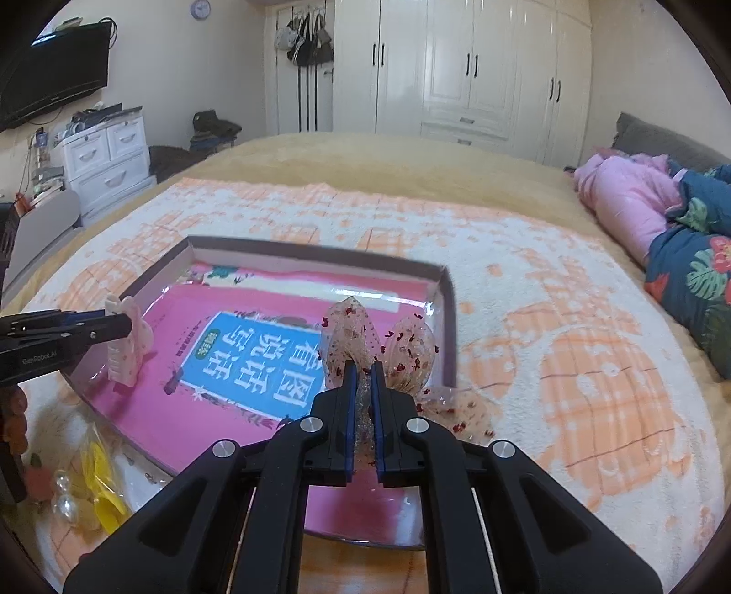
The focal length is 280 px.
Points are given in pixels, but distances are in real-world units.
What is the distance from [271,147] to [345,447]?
3.854ft

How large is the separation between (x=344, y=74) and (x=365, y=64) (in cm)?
20.7

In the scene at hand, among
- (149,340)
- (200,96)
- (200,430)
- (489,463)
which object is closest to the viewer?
(489,463)

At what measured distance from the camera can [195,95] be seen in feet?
4.999

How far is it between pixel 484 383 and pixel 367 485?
114 millimetres

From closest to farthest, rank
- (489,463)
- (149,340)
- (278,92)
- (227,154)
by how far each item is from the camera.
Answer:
(489,463)
(149,340)
(227,154)
(278,92)

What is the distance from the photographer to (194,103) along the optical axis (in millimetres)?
1564

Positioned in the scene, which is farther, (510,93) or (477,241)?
(510,93)

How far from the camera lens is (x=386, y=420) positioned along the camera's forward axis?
0.078 meters

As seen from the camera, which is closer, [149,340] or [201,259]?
[149,340]

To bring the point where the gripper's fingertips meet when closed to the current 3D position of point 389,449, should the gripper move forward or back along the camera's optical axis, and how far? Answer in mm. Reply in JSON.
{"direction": "back", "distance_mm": 62}

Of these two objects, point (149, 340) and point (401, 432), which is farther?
point (149, 340)

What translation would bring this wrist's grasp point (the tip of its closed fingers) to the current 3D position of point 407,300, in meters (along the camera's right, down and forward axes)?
(0.041, -0.036, 0.134)

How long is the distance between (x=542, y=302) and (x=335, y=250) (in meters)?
0.231

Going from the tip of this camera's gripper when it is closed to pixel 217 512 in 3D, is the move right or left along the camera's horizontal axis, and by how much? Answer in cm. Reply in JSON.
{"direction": "left", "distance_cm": 3.1}

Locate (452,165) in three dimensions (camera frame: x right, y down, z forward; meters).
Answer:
(0.287, -0.429, 0.789)

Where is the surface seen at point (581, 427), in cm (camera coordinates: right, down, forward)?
(17.1, 9.9, 15.2)

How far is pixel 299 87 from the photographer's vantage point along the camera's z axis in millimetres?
2374

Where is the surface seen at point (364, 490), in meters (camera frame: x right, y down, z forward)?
(0.001, 0.109, 0.135)

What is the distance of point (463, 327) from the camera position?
235mm

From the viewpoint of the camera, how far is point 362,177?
1.922 ft

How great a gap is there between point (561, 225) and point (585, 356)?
0.415 metres

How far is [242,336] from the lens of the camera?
22.0cm

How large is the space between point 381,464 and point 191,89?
8.624ft

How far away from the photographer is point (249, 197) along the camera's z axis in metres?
0.476

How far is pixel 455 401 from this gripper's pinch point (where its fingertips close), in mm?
55

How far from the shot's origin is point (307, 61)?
2.124 metres
